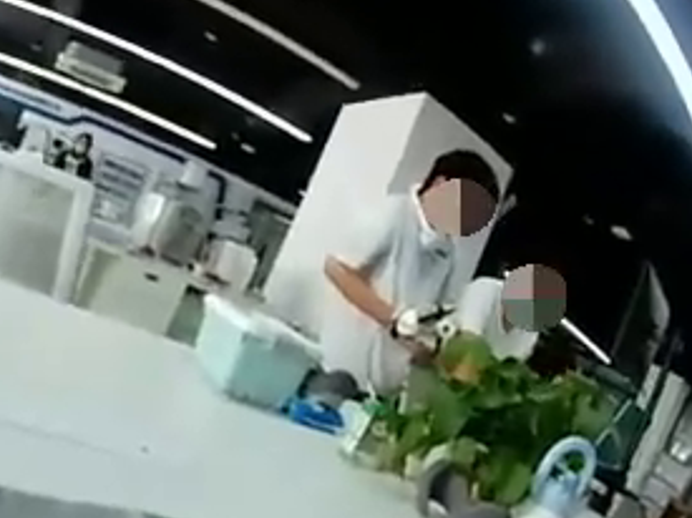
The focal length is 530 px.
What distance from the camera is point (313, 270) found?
12.376 ft

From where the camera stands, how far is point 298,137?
5.65 metres

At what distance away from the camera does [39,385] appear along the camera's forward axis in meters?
0.52

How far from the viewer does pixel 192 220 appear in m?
3.59

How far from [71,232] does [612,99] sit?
290.7 cm

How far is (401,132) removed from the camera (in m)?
3.62

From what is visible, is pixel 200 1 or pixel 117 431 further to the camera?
pixel 200 1

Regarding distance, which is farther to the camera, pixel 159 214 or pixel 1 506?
pixel 159 214

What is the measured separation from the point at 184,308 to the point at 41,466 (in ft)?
8.38

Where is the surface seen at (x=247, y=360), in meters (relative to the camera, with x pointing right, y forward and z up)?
(-0.164, 0.872, -0.171)

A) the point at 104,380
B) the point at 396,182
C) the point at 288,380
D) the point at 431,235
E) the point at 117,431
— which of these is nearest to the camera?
the point at 117,431

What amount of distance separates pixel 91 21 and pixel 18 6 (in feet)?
2.85

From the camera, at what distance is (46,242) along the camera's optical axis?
3.464ft

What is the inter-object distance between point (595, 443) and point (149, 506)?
678mm

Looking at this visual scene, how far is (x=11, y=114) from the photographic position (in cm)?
490.7

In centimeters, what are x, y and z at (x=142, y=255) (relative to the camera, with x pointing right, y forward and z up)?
(-110.9, 277.9, 3.9)

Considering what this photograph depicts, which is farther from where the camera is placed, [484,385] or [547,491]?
[484,385]

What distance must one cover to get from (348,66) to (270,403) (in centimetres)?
347.9

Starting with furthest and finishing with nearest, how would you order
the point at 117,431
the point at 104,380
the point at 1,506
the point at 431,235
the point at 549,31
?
the point at 549,31 → the point at 431,235 → the point at 104,380 → the point at 117,431 → the point at 1,506

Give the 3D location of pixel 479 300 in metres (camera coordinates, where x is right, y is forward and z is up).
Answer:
(0.488, 1.896, -0.135)

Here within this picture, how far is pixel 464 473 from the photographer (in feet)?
2.40

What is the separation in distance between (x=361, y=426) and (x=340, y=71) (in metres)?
3.63

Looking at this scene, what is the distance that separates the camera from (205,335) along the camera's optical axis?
3.229 feet
